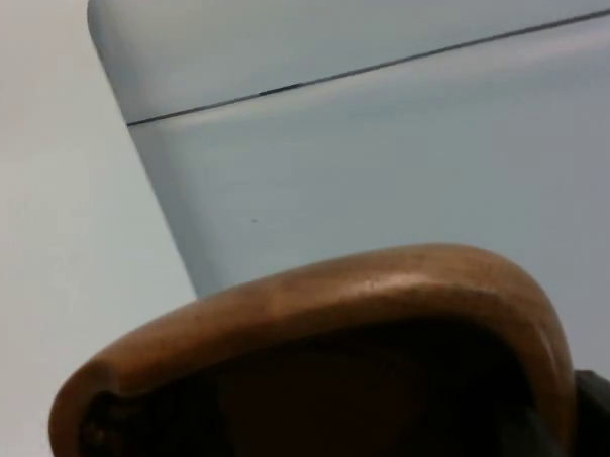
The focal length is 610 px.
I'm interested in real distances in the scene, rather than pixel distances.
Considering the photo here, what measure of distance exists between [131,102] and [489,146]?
324 mm

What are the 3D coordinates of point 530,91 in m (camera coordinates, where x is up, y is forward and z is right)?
(0.101, 0.463, 0.166)

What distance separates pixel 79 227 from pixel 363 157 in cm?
24.1

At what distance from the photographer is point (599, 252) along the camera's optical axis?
1.609 feet

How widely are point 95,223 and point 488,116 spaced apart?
1.074 ft

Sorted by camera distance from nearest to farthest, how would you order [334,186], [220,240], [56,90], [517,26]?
[517,26]
[56,90]
[334,186]
[220,240]

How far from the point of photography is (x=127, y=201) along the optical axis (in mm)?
547

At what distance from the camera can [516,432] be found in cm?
9.3

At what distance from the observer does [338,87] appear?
0.507 m

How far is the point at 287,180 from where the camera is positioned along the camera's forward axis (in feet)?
1.825

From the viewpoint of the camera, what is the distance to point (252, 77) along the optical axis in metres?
0.524

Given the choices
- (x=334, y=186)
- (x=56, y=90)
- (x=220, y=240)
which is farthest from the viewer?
(x=220, y=240)

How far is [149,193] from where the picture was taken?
574 millimetres

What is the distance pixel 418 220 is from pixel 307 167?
0.352 feet

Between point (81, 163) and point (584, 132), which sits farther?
point (81, 163)

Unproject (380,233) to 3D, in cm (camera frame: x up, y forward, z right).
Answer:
(-0.5, 54.8, 6.7)

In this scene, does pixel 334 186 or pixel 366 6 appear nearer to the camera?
pixel 366 6

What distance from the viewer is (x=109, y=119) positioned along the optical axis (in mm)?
540

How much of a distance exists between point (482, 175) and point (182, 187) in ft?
0.926

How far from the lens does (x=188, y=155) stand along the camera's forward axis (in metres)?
0.583

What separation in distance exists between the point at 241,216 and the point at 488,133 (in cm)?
23.7

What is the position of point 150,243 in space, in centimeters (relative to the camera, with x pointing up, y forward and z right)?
(-1.4, 56.7, -14.2)

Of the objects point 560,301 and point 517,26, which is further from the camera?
point 560,301
